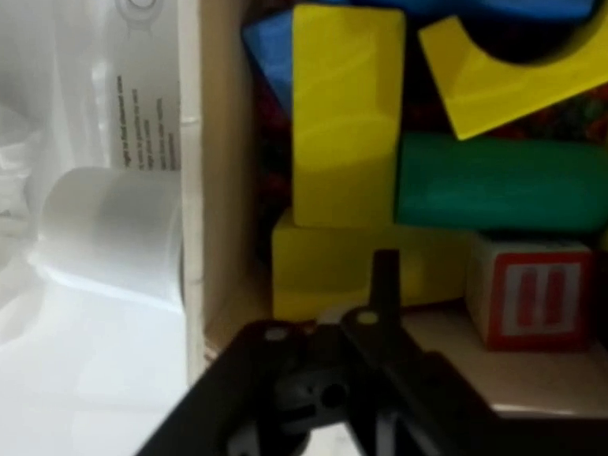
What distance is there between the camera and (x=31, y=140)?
8.36 inches

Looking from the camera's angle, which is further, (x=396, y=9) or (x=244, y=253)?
(x=244, y=253)

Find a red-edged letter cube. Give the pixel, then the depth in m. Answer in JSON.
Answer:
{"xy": [538, 299], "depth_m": 0.149}

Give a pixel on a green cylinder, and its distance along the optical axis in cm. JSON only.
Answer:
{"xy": [506, 184], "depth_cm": 14.9}

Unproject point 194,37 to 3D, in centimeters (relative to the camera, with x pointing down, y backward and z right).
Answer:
(-4.1, -12.8, -2.3)

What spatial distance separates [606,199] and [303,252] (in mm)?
85

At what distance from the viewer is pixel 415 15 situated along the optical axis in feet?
0.474

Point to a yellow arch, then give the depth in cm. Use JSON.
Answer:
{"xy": [532, 91], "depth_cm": 13.9}

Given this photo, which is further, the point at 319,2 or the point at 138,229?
the point at 138,229

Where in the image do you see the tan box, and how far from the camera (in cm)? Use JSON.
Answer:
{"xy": [192, 204], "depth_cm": 13.6}

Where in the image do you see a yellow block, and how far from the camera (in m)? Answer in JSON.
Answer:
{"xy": [348, 118], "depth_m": 0.149}

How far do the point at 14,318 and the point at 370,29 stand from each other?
0.513 feet

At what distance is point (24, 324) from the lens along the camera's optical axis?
0.705ft

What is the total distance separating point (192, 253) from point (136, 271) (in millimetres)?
41

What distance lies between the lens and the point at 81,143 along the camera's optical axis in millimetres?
217

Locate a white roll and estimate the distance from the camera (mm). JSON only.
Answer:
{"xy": [111, 232], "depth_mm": 172}

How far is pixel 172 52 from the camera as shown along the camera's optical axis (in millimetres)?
202

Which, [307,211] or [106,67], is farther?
[106,67]

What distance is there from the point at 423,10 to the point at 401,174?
0.042 meters

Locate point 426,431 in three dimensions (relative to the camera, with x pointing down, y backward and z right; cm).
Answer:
(3.0, -8.2, 1.8)

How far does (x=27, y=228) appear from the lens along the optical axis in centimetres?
22.6

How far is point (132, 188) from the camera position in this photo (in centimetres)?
17.7

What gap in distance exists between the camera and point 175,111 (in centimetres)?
20.8
